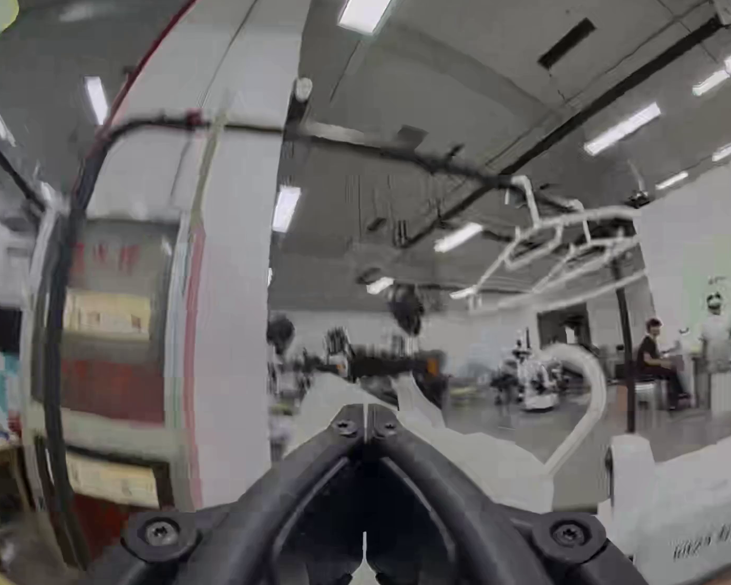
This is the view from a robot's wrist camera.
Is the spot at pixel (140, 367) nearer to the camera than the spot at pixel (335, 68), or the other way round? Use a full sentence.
Between the spot at pixel (140, 367) and the spot at pixel (335, 68), the nearer to the camera turns out to be the spot at pixel (140, 367).

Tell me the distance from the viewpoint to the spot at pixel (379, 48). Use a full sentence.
The camera is separated from the spot at pixel (379, 48) by 2.4 m.

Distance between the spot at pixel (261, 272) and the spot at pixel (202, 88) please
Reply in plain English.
Straight-line distance, the spot at pixel (261, 272) to the spot at pixel (202, 88): 1.2 m.

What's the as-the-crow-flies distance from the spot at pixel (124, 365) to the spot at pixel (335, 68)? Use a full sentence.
The spot at pixel (124, 365) and the spot at pixel (335, 68) sit about 3.3 m from each other.

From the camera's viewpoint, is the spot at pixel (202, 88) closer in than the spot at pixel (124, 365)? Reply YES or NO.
NO

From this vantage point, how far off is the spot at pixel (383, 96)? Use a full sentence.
The camera sees the spot at pixel (383, 96) at a depth of 3.0 m.

